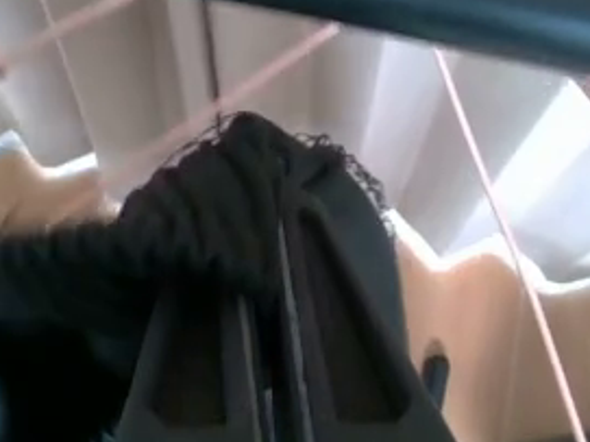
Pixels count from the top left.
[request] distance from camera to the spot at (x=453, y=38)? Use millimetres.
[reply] 139 mm
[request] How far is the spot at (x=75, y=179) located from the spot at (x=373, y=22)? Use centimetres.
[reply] 136.0 cm
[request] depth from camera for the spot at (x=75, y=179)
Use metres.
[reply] 1.417 m
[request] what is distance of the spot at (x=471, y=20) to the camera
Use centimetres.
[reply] 13.3 cm
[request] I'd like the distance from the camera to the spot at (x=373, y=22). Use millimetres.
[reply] 140 mm
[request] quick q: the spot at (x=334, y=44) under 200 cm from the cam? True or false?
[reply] True
